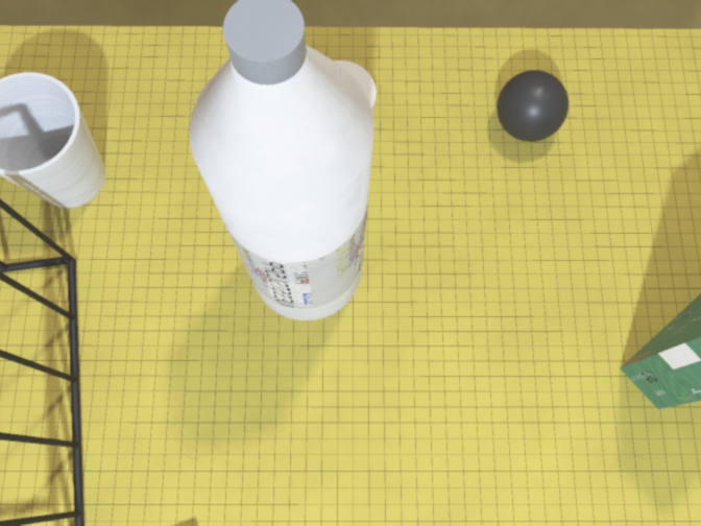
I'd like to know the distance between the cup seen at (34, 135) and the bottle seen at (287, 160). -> 340 millimetres
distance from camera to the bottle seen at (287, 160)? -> 302 millimetres
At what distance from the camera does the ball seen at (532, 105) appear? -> 542 millimetres
